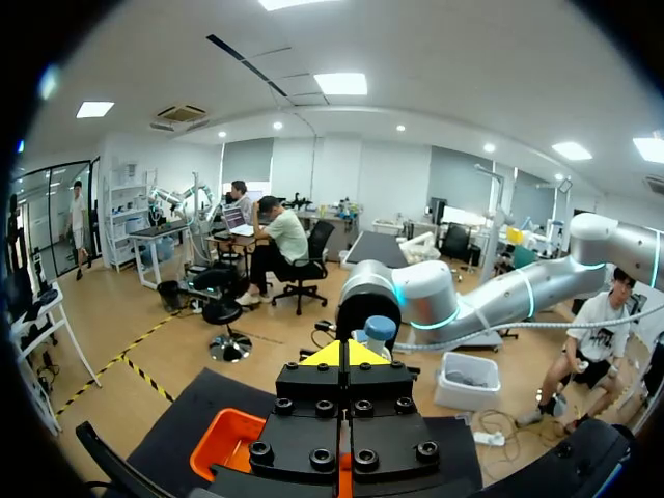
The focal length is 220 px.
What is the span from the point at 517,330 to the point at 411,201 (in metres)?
3.548

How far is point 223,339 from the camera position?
150.3cm

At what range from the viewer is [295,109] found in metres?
2.864

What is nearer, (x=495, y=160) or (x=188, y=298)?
(x=188, y=298)

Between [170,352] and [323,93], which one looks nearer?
[170,352]

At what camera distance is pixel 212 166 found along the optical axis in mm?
4876

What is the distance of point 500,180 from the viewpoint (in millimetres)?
1536

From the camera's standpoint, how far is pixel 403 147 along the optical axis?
4.344 m

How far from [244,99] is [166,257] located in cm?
296.2

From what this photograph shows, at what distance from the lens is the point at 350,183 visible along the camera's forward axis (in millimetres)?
4559

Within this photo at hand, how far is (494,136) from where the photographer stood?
2514 mm

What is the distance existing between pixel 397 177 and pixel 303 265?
3461 millimetres

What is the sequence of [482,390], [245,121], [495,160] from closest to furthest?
[482,390], [245,121], [495,160]

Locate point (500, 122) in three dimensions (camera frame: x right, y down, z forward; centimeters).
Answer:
(232.6, -200.1, 212.5)

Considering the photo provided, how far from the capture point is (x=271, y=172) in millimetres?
4892

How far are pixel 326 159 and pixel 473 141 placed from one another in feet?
10.219

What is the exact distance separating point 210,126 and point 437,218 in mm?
4959

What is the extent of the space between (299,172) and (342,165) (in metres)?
1.068

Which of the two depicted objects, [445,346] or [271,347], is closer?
[445,346]

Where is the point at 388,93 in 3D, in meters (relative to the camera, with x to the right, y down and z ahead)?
(0.618, -2.195, 2.271)

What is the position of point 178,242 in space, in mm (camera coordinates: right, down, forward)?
(-3703, -386, 4003)

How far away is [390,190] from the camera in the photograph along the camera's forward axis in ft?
15.306

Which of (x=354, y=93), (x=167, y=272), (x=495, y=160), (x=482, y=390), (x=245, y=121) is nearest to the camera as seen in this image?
(x=482, y=390)
